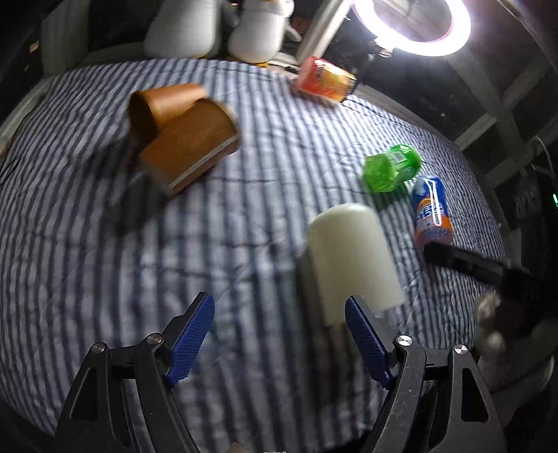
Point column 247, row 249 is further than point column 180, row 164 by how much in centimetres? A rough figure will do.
4

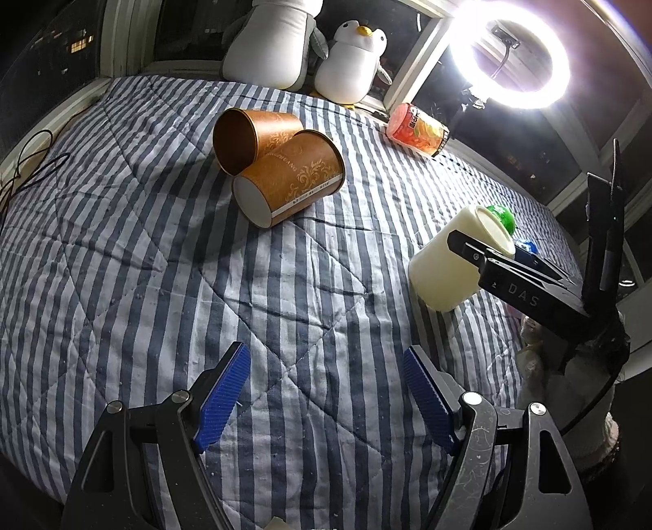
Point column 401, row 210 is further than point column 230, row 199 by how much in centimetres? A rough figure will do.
9

